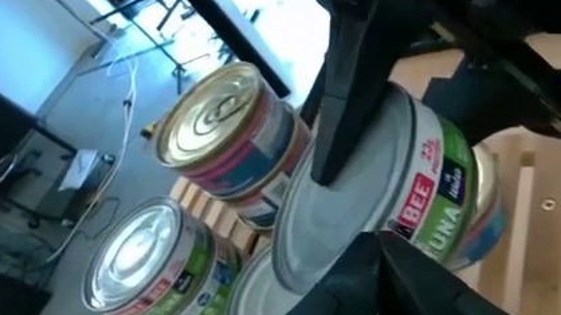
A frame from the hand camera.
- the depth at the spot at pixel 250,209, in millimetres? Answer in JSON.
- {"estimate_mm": 291}
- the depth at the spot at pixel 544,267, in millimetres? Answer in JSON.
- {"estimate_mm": 223}
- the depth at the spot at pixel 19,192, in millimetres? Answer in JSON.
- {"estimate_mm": 3520}
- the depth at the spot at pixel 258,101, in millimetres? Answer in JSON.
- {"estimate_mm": 258}
